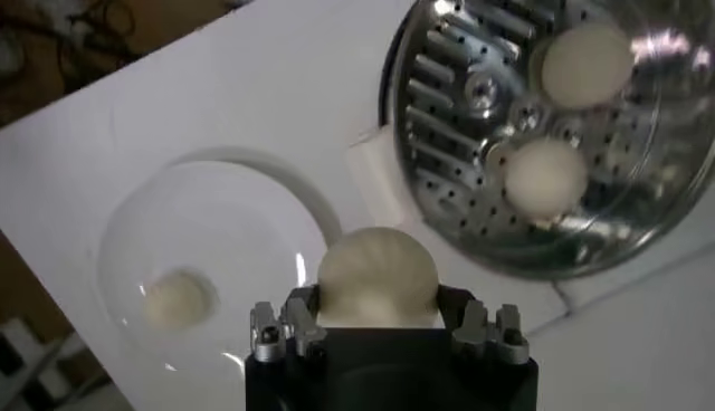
**Camera-to-surface at [524, 232] range, in cm?**
38.8 cm

**Please determine whether the surface at [277, 44] is closer to the camera than the surface at [353, 356]. Return a boolean.**
false

**the depth at the surface at [315, 181], in cm?**
50.9 cm

**What is the depth value of the surface at [131, 327], in cm?**
52.5 cm

**Work out how far the surface at [235, 50] is from the camera's viewpoint. (in cm)**
47.0 cm

